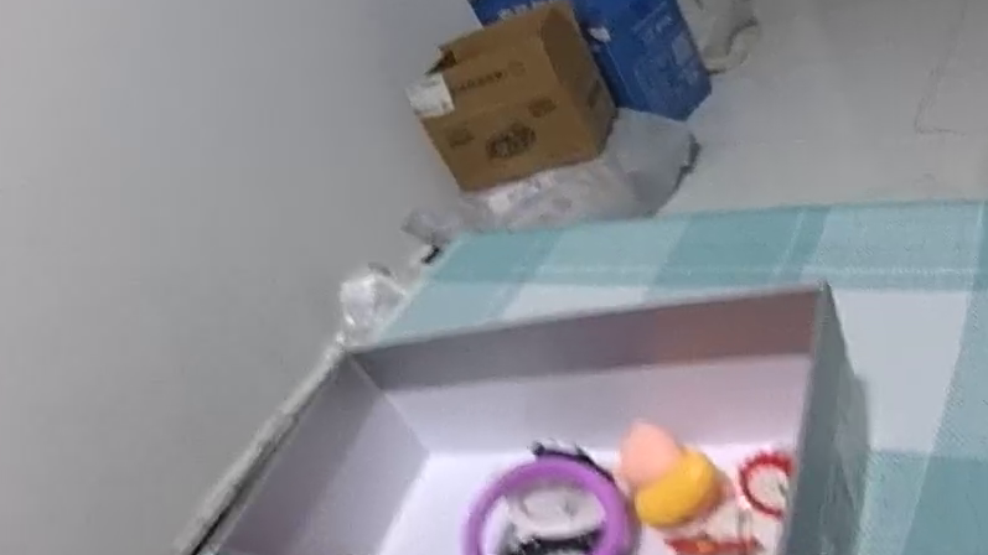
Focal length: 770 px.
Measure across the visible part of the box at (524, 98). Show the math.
Actual size ≈ 28.8 cm
Endpoints: (432, 138), (597, 67)
Apparent size = √((597 - 432)² + (138 - 67)²) = 180 px
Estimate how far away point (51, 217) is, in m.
0.78
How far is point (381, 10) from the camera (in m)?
1.14
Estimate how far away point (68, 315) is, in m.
0.82
